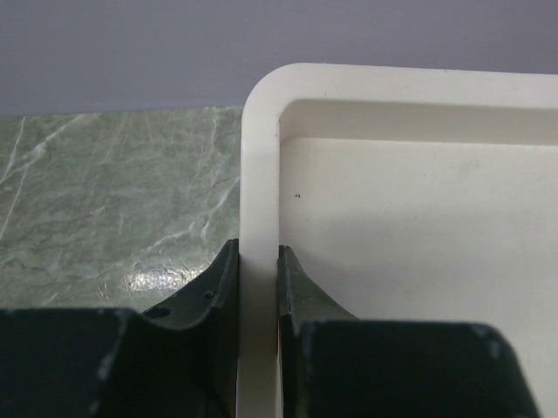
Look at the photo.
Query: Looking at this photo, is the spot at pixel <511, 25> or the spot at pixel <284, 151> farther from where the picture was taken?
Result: That's the spot at pixel <511, 25>.
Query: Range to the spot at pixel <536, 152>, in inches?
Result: Around 7.2 in.
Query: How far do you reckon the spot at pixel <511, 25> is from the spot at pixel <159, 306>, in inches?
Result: Just about 17.8 in.
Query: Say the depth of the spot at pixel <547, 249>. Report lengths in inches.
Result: Somewhere near 6.9 in.
